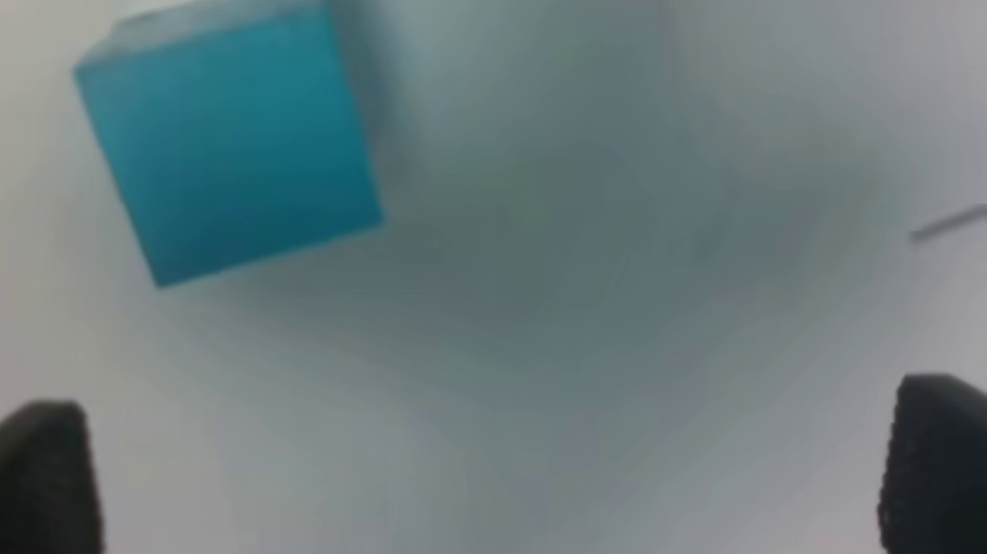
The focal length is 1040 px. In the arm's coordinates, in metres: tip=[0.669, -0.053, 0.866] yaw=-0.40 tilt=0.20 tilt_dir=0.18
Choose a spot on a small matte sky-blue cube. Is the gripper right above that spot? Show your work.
Small matte sky-blue cube: at (221, 106)
Spot straight below the gripper: (365, 207)
Error right in the image ≈ -0.025 m
Error up in the image ≈ 0.026 m
Image right, in the arm's axes = (cos(yaw), sin(yaw)) = (cos(-0.40), sin(-0.40)) = (0.921, -0.389)
Image up, in the arm's axes = (-sin(yaw), cos(yaw)) = (0.389, 0.921)
Move = error right × image right + error up × image up = -0.025 × (0.921, -0.389) + 0.026 × (0.389, 0.921) = (-0.013, 0.034) m
Goal = tip + move = (0.669, -0.053) + (-0.013, 0.034) = (0.656, -0.019) m
Distance to move = √((-0.013)² + 0.034²) = 0.036 m
Lined up (within 0.02 m)? 0.036 ≥ 0.02, so no
